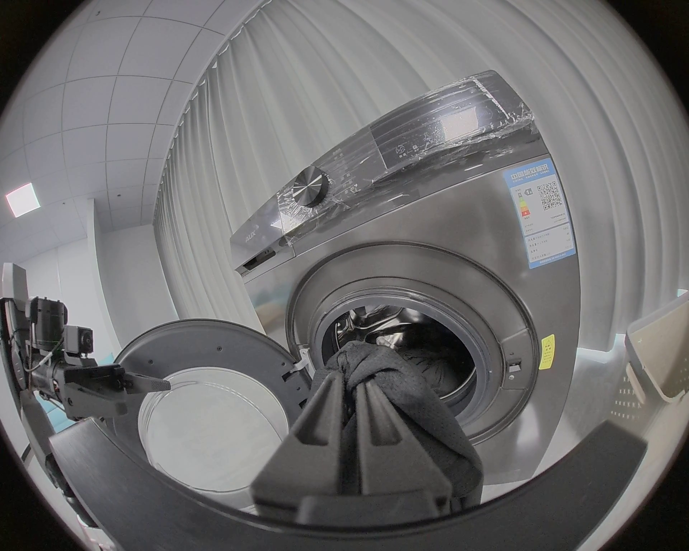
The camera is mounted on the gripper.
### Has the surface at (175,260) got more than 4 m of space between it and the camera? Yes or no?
no

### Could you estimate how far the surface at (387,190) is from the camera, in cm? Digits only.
21.3

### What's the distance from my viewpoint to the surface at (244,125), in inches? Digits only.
32.7

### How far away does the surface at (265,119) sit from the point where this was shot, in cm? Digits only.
77.7

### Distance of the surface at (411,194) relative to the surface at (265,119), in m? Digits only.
1.076

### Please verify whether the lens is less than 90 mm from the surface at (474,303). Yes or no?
no

